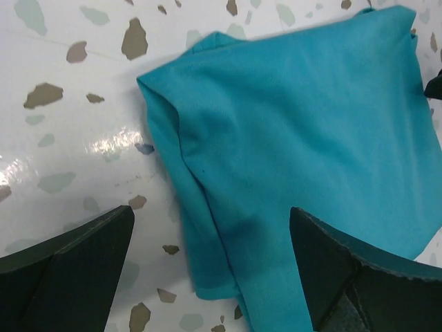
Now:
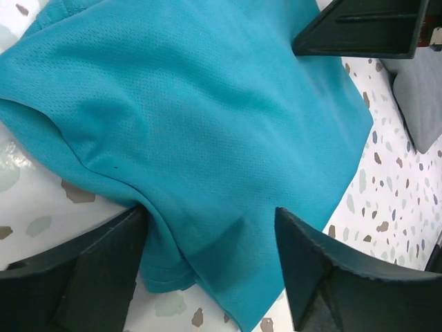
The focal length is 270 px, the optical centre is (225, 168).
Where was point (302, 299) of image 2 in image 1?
on the gripper
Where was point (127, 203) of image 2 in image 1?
moved
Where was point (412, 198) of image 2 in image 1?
out of view
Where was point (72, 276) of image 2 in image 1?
on the gripper
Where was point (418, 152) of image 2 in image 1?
out of view
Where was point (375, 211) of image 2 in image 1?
out of view
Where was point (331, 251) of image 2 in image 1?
on the gripper
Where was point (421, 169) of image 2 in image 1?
out of view
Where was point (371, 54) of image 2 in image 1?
moved
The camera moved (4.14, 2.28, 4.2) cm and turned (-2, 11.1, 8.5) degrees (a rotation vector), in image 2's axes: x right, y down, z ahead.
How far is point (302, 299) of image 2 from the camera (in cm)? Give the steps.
Same point in image 1: it moves with the camera, so can't triangulate
Depth ~ 9.9 cm
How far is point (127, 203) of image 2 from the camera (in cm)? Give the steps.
Same point in image 1: it moved, so can't triangulate
Depth ~ 13.9 cm
